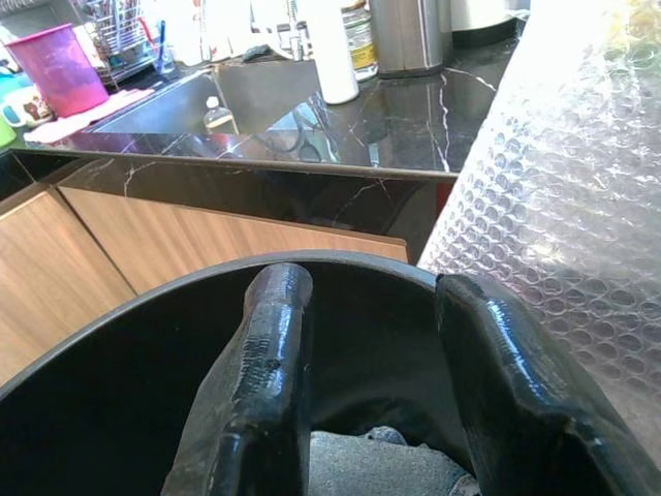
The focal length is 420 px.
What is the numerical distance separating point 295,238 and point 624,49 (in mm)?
526

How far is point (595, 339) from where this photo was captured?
17.2cm

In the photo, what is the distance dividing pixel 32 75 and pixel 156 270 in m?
0.53

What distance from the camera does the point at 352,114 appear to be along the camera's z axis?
60.6 cm

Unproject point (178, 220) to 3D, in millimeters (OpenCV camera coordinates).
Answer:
(-307, -51, 834)

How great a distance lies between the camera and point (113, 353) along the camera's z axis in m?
0.26

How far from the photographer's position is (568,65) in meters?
0.16

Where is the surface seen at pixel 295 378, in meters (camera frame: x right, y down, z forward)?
(-0.006, 0.020, 0.063)

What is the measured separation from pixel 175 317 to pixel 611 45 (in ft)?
0.83

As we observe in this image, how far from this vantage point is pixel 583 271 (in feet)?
0.56

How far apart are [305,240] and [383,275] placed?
422 millimetres

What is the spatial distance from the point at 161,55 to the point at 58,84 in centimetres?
25.6

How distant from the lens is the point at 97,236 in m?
0.98

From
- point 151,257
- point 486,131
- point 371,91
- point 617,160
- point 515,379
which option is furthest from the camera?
point 151,257

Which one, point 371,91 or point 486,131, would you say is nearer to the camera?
point 486,131

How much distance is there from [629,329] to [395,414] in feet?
0.53

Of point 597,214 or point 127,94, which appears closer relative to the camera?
point 597,214

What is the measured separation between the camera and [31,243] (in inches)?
36.54

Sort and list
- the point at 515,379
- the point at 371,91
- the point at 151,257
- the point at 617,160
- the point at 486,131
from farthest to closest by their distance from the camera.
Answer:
the point at 151,257 > the point at 371,91 > the point at 486,131 > the point at 617,160 > the point at 515,379

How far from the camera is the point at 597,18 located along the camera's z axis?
14.5cm

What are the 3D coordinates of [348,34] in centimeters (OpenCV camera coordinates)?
(2.3, -31.2, 62.1)

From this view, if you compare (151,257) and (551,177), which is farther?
(151,257)

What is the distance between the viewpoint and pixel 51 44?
0.94 m
